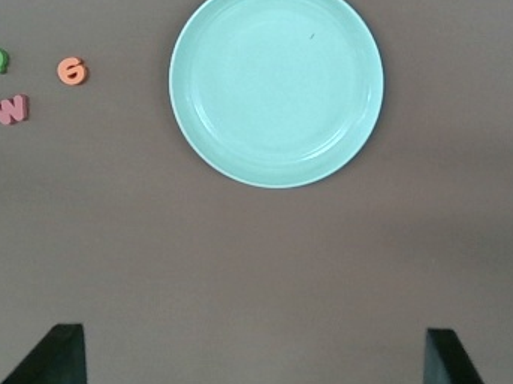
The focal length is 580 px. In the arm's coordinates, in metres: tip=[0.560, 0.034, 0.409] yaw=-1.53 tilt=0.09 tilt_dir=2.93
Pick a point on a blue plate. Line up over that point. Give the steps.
Blue plate: at (275, 75)
Where the gripper would land: (292, 106)
Offset right in the picture ≈ -0.016 m
Offset up in the picture ≈ 0.031 m
Picture right, in the arm's axes = (cos(yaw), sin(yaw)) = (cos(-1.53), sin(-1.53)) = (0.041, -0.999)
Picture up, in the arm's axes = (-sin(yaw), cos(yaw)) = (0.999, 0.041)
Move = offset right × picture right + offset up × picture up = -0.016 × (0.041, -0.999) + 0.031 × (0.999, 0.041) = (0.030, 0.017) m
Goal = tip + move = (0.560, 0.034) + (0.030, 0.017) = (0.590, 0.051) m
Distance to move = √(0.030² + 0.017²) = 0.034 m
Lined up before moving (within 0.02 m)? 0.034 ≥ 0.02, so no
